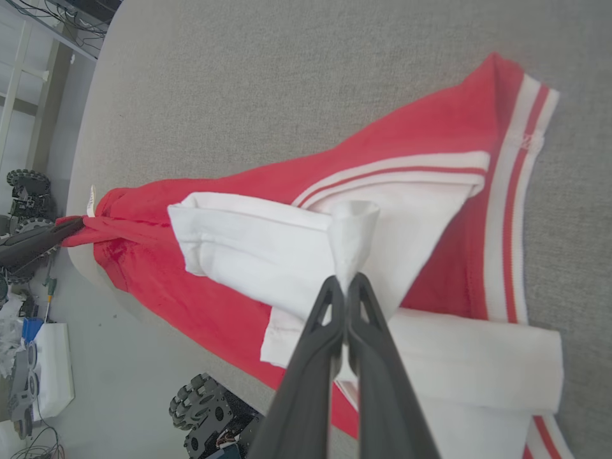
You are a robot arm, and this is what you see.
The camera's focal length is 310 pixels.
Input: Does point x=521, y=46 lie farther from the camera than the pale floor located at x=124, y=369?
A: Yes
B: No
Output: B
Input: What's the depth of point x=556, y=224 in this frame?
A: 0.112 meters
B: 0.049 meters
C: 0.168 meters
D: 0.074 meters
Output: A
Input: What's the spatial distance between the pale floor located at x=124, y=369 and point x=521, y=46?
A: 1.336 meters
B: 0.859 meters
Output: A
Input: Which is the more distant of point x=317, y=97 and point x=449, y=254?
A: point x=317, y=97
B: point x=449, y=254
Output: A
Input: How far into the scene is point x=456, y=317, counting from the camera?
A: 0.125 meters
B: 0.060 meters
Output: A
